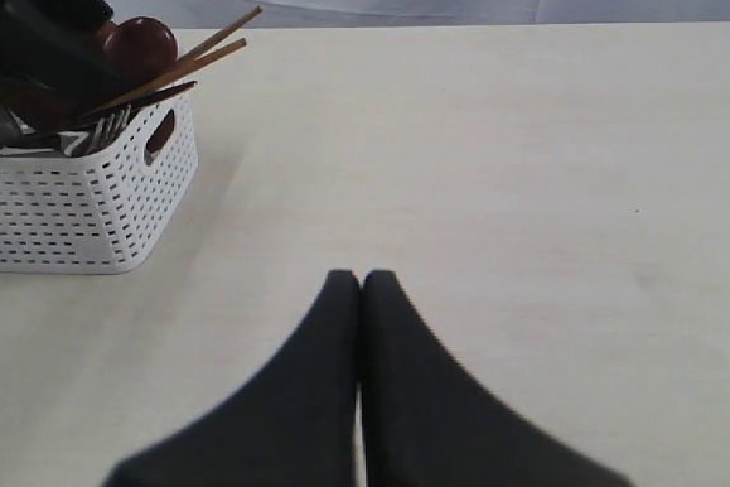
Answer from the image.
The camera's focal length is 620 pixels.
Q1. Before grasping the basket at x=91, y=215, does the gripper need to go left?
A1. yep

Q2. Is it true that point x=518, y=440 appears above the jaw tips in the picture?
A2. nope

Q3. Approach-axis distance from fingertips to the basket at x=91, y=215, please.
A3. 224 mm

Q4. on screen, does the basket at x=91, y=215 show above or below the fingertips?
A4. above

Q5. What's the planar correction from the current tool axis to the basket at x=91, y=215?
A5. left by 143 mm, down by 80 mm

